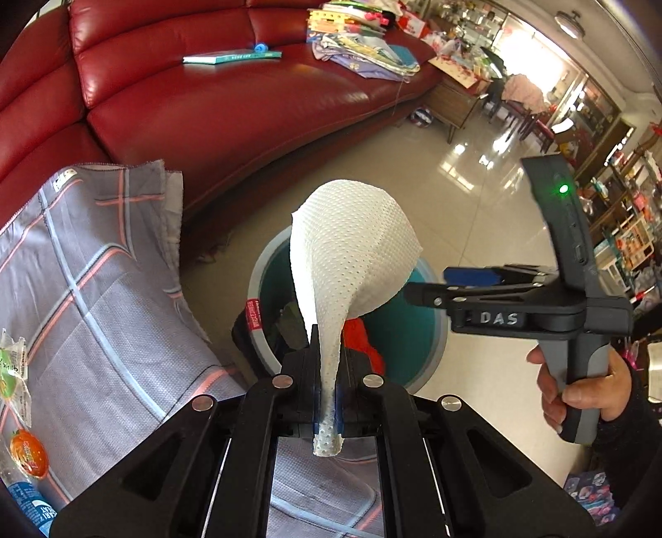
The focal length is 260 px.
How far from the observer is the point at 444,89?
47.40 inches

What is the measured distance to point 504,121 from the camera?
2734 mm

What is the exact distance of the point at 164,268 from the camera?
332 mm

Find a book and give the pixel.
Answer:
[232,57]

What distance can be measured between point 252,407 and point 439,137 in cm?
196.6

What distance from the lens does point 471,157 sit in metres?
1.527

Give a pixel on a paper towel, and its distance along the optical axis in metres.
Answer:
[352, 257], 0.115 metres

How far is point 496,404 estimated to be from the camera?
0.678 metres

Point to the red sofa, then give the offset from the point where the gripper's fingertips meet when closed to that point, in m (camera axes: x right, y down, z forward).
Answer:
(227, 103), offset (-0.207, -0.393, 0.308)

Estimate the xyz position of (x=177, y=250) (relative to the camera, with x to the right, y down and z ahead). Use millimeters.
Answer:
(-236, -30, 364)

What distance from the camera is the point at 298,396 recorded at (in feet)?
0.251

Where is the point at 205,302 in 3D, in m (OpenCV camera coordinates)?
(-0.324, 0.091, 0.643)

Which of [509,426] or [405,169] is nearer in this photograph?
[509,426]

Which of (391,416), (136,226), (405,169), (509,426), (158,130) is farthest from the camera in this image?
(405,169)

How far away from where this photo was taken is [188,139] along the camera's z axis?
37.0 centimetres

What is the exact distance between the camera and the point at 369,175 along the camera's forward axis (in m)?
1.060

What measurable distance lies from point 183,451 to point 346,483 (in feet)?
0.507

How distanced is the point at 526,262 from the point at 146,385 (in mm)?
1597

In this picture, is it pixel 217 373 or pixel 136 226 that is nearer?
pixel 217 373

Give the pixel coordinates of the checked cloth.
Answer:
(95, 289)

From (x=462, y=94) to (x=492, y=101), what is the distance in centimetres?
236.2
